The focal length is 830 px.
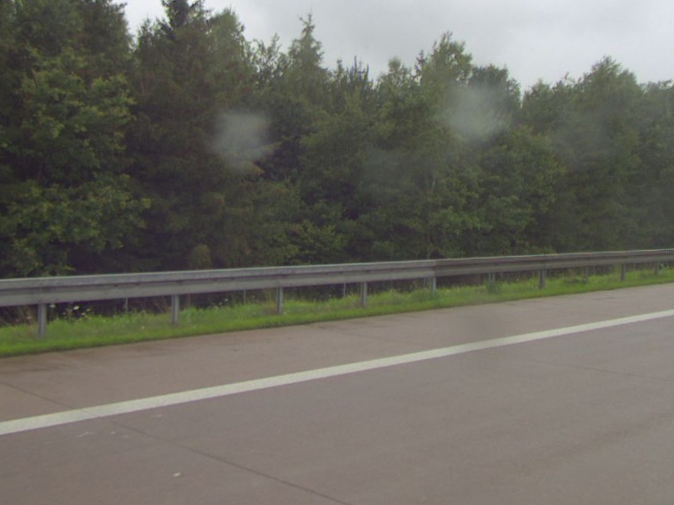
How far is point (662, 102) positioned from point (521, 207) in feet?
87.6

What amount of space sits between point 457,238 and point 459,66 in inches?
328

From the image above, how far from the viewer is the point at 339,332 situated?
35.9 ft

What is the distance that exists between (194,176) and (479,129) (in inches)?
729

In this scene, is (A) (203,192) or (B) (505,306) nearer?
(B) (505,306)

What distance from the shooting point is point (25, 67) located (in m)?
25.1

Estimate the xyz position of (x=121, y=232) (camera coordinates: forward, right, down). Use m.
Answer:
(25.21, -6.74, -0.58)

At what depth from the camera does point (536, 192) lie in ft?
157

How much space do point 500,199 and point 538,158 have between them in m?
5.15

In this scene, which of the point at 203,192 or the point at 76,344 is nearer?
the point at 76,344

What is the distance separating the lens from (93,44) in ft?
105

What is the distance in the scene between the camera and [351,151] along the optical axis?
126ft

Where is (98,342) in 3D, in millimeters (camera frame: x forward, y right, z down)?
(9505, -2800, 1022)

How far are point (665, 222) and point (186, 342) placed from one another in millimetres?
54762

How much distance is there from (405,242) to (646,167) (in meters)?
27.4

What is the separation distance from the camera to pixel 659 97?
6494 centimetres

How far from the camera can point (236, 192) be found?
3208 cm

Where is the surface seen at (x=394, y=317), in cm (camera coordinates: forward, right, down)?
(1267, 84, 94)

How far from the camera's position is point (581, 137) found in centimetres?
5338

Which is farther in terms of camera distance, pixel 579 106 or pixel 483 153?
pixel 579 106

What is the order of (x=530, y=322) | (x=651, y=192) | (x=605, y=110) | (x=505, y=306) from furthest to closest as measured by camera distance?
(x=651, y=192), (x=605, y=110), (x=505, y=306), (x=530, y=322)

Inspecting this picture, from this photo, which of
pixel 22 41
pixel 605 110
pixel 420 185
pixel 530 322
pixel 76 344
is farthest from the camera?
pixel 605 110

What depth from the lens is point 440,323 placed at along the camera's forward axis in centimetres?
1206
